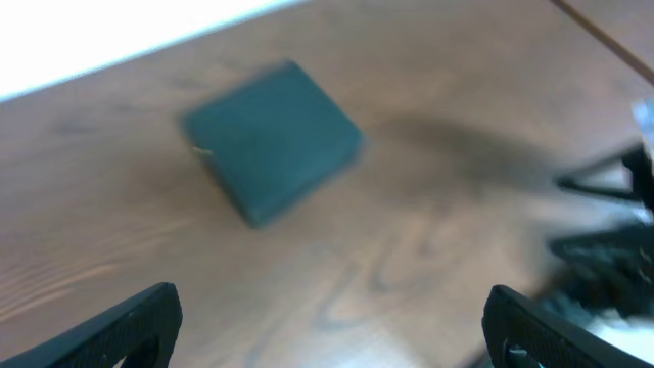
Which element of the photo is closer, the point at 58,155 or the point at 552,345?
the point at 552,345

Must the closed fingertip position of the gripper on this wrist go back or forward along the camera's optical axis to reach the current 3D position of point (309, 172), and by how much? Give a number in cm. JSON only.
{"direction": "forward", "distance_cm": 35.9}

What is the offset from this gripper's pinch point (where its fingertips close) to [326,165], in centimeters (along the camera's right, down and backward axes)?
(-0.3, -6.1, -37.0)

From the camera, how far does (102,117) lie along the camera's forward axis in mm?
543

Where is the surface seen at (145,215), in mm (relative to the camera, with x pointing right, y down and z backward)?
(-271, 45, -486)

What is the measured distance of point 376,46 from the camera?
684 mm

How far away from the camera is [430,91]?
2.134 ft

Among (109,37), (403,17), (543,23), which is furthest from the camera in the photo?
(543,23)

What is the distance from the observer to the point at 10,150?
50.1 centimetres

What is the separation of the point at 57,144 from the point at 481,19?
87.6 centimetres

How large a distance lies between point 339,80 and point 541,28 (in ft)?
1.730

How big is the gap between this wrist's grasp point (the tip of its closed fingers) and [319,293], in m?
0.394

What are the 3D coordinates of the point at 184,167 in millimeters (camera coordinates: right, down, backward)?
(-230, -28, -524)

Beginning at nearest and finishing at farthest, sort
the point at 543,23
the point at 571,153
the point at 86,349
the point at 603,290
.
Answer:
the point at 86,349 < the point at 603,290 < the point at 571,153 < the point at 543,23

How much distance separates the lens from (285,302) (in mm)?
460

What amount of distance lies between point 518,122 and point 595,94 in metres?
0.220

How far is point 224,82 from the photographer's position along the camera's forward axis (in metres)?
0.600

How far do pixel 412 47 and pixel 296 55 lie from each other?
246mm

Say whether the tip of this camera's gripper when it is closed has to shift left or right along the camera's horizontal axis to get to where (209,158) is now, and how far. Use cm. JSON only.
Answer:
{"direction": "left", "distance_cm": 16.1}

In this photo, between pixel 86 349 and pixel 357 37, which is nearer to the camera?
pixel 86 349

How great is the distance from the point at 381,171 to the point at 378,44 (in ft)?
0.968

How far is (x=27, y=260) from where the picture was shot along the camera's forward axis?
44.2 centimetres

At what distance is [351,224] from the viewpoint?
1.702 ft

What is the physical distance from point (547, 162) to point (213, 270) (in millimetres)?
612

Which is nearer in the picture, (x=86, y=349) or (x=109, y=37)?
(x=86, y=349)

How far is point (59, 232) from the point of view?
461 millimetres

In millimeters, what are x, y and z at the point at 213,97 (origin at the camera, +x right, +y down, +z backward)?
(-205, -154, -584)
